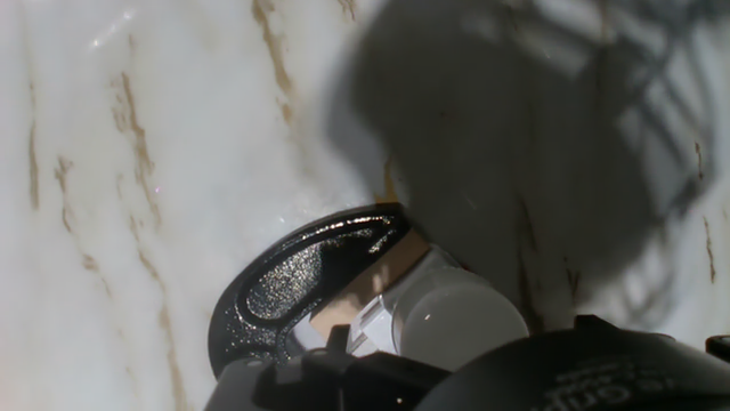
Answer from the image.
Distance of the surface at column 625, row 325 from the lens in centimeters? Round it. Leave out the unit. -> 30
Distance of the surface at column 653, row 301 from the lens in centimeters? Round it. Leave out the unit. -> 30
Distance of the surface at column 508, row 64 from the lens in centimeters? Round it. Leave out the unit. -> 29
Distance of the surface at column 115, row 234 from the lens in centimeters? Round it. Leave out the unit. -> 30
